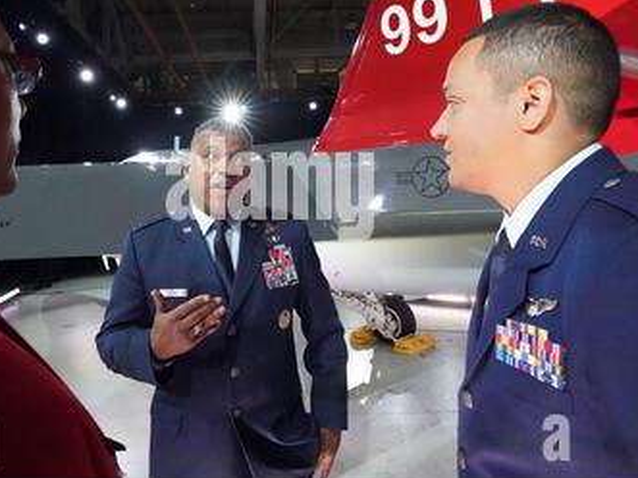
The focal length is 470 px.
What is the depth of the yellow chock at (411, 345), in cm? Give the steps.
Opposite edges: (392, 347), (435, 341)
Real size ≈ 38.0 cm
Size in the image = √((435 - 392)² + (347 - 341)²) = 43 px
Depth = focal length × real size / size in the image = 470 × 38.0 / 43 = 415.3 cm
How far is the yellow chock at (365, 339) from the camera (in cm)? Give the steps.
Opposite edges: (348, 338), (377, 338)
Real size ≈ 27.9 cm
Size in the image = 377 - 348 = 29 px
Depth = focal length × real size / size in the image = 470 × 27.9 / 29 = 452.2 cm
